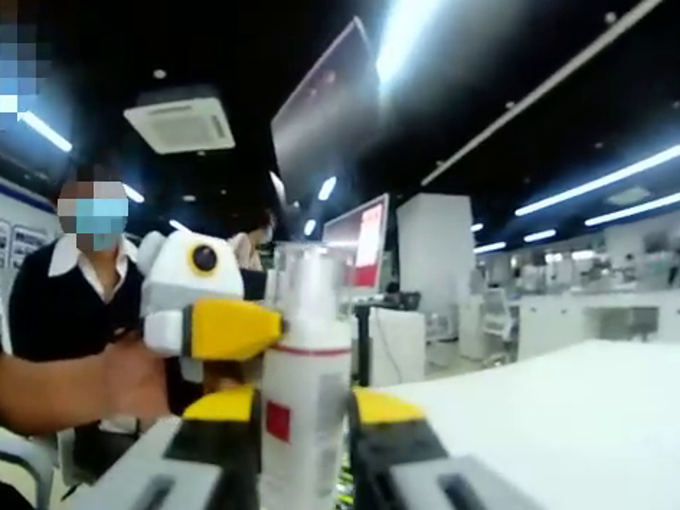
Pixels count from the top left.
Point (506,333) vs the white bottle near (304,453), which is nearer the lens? the white bottle near (304,453)
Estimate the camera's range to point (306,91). roughly 86 cm
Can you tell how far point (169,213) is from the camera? roughly 514 cm
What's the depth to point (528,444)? roughly 27 cm
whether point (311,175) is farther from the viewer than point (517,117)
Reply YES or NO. NO
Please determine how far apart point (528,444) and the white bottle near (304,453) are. roughly 34 cm
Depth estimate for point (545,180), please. roughly 416 cm
